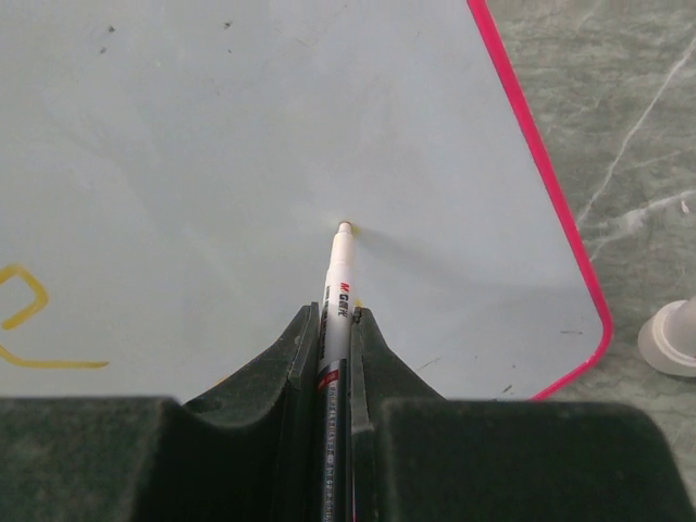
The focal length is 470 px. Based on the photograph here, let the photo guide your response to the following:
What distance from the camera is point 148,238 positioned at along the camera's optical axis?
0.164 meters

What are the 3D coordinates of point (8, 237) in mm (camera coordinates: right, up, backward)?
(-111, 8, -154)

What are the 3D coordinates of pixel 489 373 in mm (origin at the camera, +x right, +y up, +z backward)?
(72, -57, -237)

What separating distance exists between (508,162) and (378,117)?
0.181 ft

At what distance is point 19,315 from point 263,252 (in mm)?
89

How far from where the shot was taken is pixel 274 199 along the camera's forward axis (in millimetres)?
167

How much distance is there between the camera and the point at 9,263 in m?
0.158

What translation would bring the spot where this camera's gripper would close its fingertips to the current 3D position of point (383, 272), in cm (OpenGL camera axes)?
(1.8, 1.3, -4.2)

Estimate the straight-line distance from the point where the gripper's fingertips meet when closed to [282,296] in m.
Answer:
0.044

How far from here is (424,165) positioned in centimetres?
17.2

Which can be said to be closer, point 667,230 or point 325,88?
point 325,88

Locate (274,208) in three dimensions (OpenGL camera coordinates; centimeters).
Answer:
(-2.6, 1.9, -16.8)

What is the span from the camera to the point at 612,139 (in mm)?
320

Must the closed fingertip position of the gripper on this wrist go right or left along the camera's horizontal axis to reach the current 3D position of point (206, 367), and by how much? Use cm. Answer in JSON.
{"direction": "left", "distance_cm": 5.5}

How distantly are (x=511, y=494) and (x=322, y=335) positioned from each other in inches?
3.80

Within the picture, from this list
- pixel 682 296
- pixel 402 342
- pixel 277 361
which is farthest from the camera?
pixel 682 296

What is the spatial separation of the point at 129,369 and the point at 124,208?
0.224 ft

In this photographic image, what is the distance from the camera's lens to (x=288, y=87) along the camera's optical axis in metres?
0.151

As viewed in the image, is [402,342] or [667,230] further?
[667,230]

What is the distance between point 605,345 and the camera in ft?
0.814

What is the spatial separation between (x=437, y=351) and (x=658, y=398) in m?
0.146

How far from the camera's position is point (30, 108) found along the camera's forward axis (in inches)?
5.37

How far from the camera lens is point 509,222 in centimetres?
19.1

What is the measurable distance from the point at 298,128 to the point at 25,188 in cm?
8.7

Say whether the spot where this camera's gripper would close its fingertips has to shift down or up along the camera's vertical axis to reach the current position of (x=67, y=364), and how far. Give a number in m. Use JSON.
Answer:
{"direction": "down", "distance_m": 0.021}

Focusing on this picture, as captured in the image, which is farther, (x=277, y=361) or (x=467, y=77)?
(x=467, y=77)

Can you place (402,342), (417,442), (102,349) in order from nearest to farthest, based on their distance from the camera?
1. (417,442)
2. (102,349)
3. (402,342)
